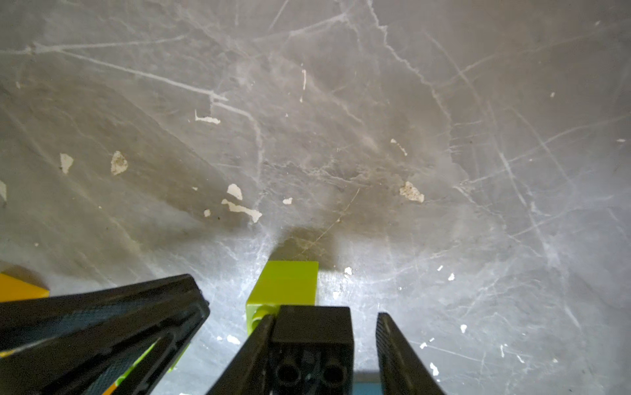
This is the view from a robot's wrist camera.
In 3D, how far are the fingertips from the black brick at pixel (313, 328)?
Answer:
0.020 m.
